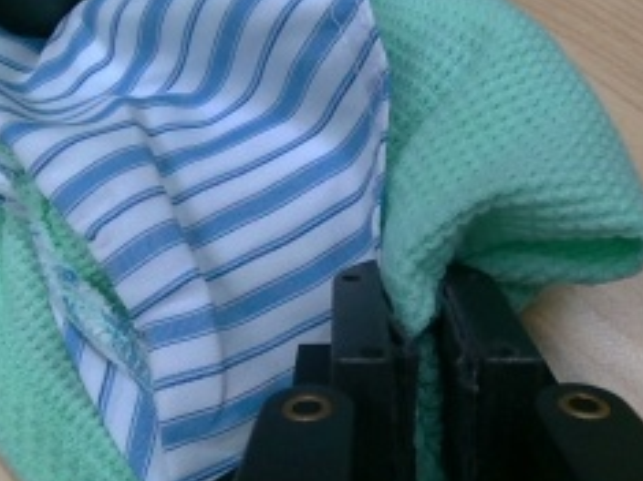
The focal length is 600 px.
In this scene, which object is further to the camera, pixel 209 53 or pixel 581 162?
pixel 209 53

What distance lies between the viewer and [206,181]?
10.6 centimetres

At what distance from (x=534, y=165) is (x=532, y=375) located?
31mm

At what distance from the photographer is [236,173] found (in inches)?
4.21

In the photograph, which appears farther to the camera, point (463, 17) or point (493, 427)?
point (463, 17)

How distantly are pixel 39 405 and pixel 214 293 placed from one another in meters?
0.032

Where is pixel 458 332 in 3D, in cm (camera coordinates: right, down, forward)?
(1.8, 1.2, 7.8)

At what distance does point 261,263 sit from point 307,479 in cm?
4.6

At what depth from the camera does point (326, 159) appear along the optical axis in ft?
0.344

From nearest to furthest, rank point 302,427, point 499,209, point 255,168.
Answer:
point 302,427, point 499,209, point 255,168

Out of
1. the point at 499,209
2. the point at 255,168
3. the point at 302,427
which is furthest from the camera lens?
the point at 255,168

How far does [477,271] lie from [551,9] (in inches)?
3.42

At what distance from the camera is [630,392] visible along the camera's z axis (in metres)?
0.105

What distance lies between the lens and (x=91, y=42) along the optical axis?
121mm

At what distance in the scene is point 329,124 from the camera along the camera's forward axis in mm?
106

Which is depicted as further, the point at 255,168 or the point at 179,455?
the point at 255,168

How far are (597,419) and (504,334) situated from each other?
1.5cm

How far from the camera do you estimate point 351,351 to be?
7.3cm

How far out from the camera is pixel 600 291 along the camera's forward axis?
0.114 m

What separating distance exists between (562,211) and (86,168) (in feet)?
0.239

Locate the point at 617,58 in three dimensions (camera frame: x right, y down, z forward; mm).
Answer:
(69, -43, 137)

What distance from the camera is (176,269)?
0.305 feet

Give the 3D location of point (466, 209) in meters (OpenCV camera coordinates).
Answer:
(0.021, -0.004, 0.085)
